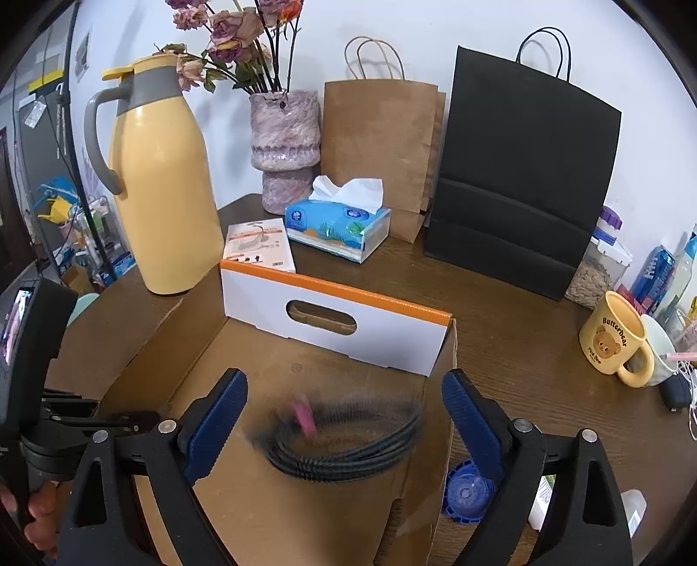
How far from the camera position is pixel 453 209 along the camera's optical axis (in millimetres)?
342

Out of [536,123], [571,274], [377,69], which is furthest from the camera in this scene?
[377,69]

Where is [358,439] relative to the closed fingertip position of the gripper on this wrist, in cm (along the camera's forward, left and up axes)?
(6.2, -1.0, -7.8)

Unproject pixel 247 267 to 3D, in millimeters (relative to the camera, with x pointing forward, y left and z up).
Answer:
(236, 90, 27)

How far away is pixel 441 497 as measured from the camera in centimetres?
10.2

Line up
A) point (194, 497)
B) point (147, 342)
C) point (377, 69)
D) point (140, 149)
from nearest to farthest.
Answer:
1. point (194, 497)
2. point (147, 342)
3. point (140, 149)
4. point (377, 69)

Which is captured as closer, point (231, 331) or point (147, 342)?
point (147, 342)

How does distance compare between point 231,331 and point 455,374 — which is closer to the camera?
point 455,374

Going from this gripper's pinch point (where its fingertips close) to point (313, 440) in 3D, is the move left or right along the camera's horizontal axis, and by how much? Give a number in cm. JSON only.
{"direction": "left", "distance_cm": 2.5}

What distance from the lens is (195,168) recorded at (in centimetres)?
25.6

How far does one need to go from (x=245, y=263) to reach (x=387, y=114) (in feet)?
1.031

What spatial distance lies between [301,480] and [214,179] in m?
0.752

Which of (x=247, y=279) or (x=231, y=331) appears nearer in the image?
(x=247, y=279)

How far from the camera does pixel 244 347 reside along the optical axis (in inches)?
9.95

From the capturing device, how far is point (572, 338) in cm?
27.4

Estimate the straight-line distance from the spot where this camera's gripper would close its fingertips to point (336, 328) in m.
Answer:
0.118

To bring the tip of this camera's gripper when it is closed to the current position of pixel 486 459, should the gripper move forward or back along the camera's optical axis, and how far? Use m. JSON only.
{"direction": "back", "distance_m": 0.065}

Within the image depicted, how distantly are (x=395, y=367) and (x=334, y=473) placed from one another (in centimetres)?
11.2

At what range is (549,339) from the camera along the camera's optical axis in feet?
0.897

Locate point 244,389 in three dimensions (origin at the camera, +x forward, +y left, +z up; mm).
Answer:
(105, 43, -40)

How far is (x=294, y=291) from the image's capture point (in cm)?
23.2

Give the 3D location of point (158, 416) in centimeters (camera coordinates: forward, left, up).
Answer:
(17.7, 16.3, -10.6)

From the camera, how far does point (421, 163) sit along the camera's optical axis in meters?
0.359

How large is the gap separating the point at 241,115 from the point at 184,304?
1.779 feet

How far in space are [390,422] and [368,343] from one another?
0.238ft

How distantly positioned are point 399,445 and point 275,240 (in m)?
0.306

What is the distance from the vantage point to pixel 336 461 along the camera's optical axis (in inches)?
6.68
